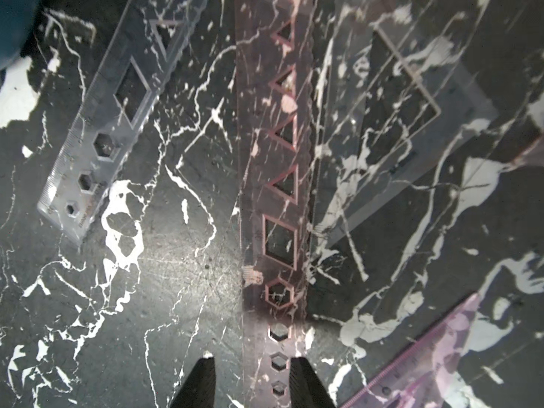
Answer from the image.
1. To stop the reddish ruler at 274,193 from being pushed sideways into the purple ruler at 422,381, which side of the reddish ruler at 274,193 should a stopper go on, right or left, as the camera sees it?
right
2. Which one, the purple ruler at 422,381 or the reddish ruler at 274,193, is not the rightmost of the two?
the reddish ruler
